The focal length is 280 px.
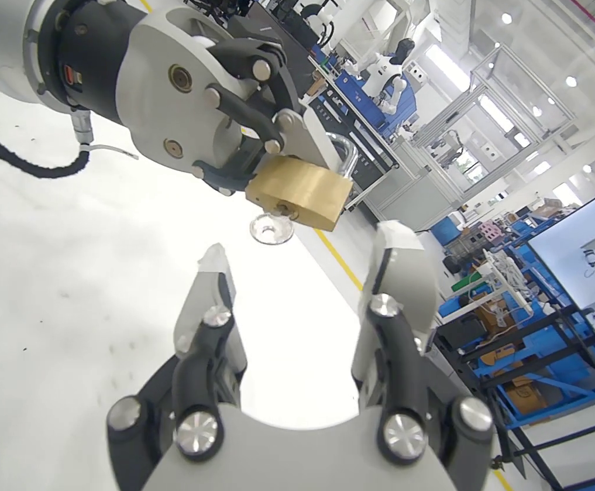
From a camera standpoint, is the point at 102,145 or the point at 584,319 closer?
the point at 102,145

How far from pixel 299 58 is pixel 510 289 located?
12.378 ft

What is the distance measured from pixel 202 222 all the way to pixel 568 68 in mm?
6928

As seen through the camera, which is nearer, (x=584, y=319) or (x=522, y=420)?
(x=584, y=319)

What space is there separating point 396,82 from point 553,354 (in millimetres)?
2967

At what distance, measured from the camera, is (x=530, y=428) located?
2.27 metres

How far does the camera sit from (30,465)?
0.16 meters

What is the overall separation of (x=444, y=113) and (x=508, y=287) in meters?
1.76

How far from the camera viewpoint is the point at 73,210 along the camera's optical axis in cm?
28.7

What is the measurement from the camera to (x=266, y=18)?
136.76 inches

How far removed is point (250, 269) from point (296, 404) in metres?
0.20

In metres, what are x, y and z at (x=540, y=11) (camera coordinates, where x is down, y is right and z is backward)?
(-3.743, 3.912, -4.018)

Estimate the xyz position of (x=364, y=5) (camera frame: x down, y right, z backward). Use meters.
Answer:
(-4.450, 1.253, -4.896)

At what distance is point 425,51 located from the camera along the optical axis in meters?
5.74

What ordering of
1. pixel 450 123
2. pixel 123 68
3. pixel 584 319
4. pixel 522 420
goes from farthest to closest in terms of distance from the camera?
1. pixel 450 123
2. pixel 522 420
3. pixel 584 319
4. pixel 123 68

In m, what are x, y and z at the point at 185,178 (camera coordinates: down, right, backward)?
(-0.111, -0.179, -0.443)

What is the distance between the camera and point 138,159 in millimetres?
396

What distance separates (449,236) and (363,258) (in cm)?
365.4

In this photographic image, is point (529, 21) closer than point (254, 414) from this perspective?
No

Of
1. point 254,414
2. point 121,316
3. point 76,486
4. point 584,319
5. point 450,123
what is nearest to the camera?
point 76,486

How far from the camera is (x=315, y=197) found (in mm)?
173

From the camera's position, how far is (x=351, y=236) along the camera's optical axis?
2704 millimetres

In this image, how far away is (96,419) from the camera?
206 mm
